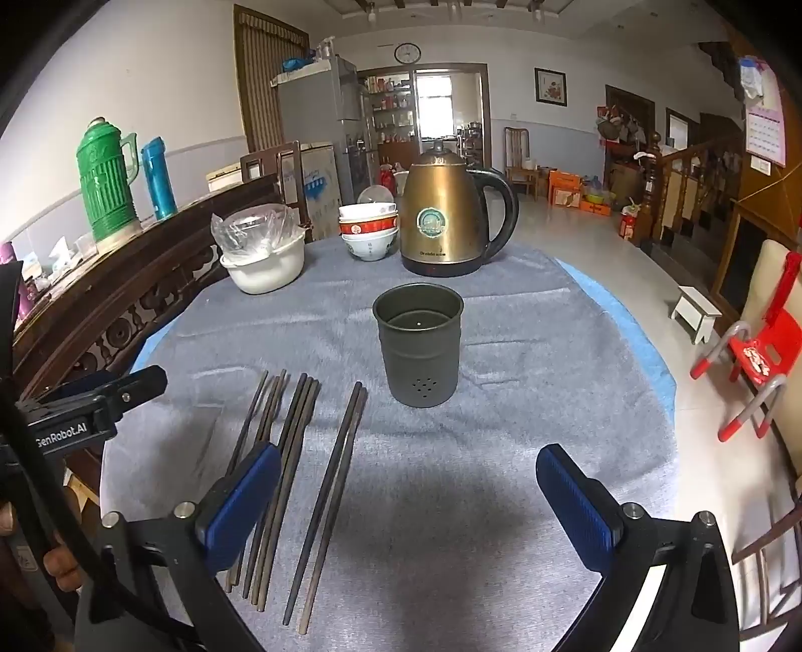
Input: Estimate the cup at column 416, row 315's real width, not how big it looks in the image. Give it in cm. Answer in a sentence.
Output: The width of the cup at column 416, row 315 is 7.1 cm.
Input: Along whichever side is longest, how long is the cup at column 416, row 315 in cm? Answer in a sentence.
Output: The physical length of the cup at column 416, row 315 comes to roughly 12.0 cm.
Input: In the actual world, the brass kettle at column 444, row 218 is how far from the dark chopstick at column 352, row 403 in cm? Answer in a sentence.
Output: The distance separating the brass kettle at column 444, row 218 and the dark chopstick at column 352, row 403 is roughly 32.2 cm.
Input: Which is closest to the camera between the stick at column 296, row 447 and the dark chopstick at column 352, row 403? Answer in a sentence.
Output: Between the dark chopstick at column 352, row 403 and the stick at column 296, row 447, the nearer to the camera turns out to be the stick.
